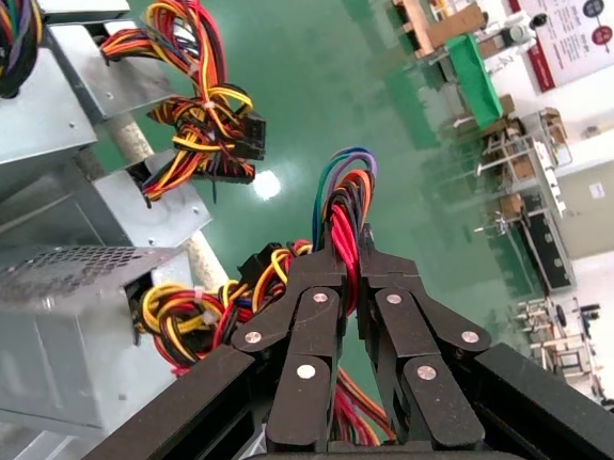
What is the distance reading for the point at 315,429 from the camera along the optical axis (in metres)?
0.076

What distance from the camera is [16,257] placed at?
299 millimetres

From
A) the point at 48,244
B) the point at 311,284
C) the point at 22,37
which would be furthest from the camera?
the point at 48,244

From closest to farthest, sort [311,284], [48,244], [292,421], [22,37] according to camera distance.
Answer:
[292,421] < [311,284] < [22,37] < [48,244]

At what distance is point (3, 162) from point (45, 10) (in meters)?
0.114

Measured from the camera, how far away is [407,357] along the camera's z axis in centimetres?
9.4

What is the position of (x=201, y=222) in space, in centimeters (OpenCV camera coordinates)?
(-8.2, -0.6, 36.5)

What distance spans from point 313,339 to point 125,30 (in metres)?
0.315

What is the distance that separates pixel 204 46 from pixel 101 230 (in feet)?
0.459

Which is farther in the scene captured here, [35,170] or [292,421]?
[35,170]

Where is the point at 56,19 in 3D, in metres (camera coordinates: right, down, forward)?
(-0.166, -0.139, 0.311)

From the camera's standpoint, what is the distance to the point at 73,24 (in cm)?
31.4

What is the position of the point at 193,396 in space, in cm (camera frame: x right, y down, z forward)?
(-2.1, 3.1, 8.5)

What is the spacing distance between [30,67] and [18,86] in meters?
0.014

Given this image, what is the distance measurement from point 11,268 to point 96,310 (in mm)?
88

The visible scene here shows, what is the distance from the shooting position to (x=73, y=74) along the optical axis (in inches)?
12.01

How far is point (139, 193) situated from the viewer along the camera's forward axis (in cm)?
32.0

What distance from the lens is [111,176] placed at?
0.304m

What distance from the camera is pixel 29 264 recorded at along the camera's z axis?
28.6 centimetres

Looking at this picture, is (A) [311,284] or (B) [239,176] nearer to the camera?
(A) [311,284]

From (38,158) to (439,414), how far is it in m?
0.278

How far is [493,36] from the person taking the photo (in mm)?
5260

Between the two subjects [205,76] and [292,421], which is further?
[205,76]
